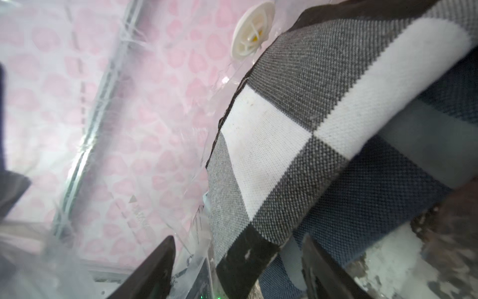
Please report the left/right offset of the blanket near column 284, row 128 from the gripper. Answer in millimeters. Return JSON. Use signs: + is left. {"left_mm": -37}
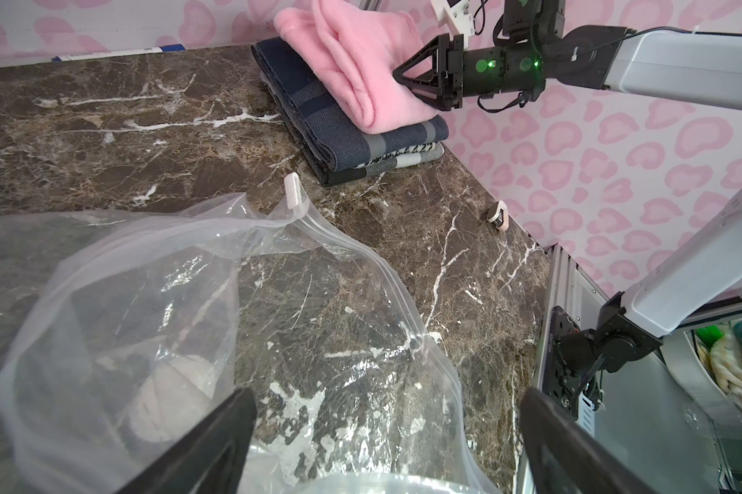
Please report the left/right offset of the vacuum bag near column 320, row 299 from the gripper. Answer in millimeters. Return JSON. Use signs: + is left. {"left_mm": 76}
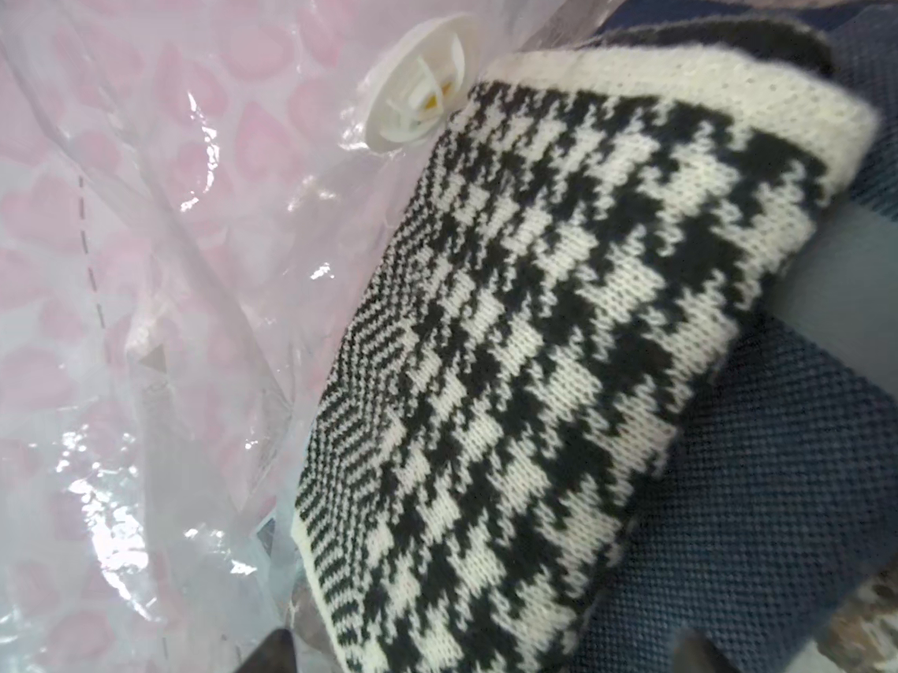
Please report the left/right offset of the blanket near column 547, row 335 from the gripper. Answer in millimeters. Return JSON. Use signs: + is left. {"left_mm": -17}
